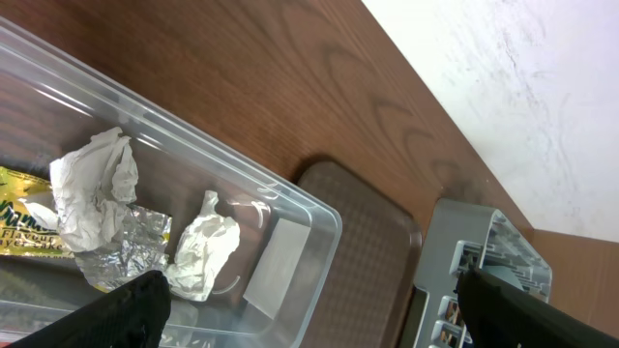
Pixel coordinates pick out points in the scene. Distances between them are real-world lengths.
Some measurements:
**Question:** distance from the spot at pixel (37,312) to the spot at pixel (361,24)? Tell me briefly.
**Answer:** Estimated: 0.448 metres.

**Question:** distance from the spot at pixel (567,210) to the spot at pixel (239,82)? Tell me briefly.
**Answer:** Estimated: 0.893 metres.

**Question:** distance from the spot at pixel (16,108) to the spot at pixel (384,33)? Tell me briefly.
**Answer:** Estimated: 0.433 metres.

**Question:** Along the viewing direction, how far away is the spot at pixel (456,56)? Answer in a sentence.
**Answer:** It's roughly 0.462 metres from the lens.

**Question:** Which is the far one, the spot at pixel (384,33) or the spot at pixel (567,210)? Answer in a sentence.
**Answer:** The spot at pixel (567,210) is the more distant one.

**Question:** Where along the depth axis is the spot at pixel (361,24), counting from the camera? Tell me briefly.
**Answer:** Approximately 0.434 metres.

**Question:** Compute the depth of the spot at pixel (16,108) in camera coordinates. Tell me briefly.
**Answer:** Maybe 0.216 metres.

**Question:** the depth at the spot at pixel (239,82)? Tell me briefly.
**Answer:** About 0.323 metres from the camera.

